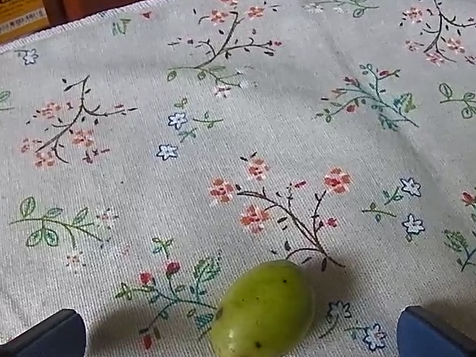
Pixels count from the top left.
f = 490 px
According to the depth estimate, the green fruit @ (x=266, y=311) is 13.5 cm from the camera.
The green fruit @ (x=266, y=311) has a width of 3.4 cm.
